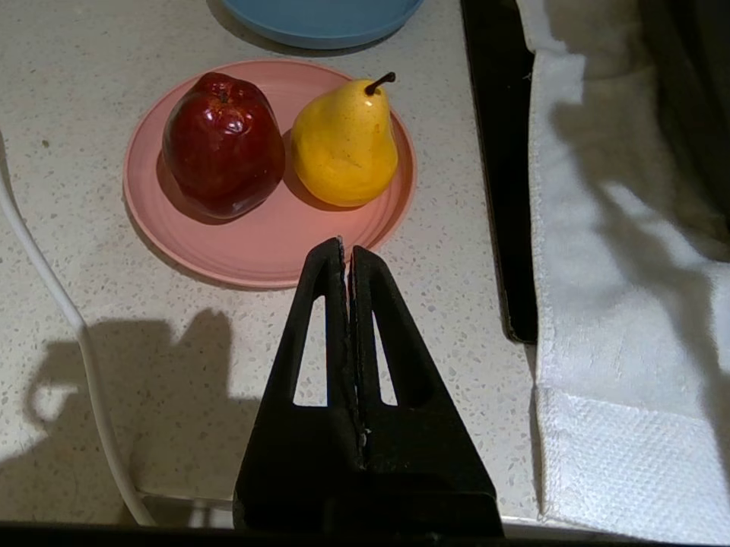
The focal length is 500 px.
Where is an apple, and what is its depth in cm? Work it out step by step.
Position in the image: (221, 135)
Edges: (192, 86), (256, 206)
Apparent size = sqrt((256 - 192)**2 + (206 - 86)**2) = 136 px
Real size ~ 7.8 cm
Depth = focal length * real size / apparent size = 500 * 7.8 / 136 = 28.7 cm
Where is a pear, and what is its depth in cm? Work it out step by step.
Position in the image: (343, 145)
Edges: (342, 85), (346, 206)
Apparent size = sqrt((346 - 342)**2 + (206 - 85)**2) = 121 px
Real size ~ 7.5 cm
Depth = focal length * real size / apparent size = 500 * 7.5 / 121 = 31.0 cm
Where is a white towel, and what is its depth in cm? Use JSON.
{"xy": [658, 377], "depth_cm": 29.1}
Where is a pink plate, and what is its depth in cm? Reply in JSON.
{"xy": [245, 251], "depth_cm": 32.4}
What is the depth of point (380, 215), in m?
0.339
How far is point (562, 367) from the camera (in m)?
0.293
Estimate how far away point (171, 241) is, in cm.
31.6
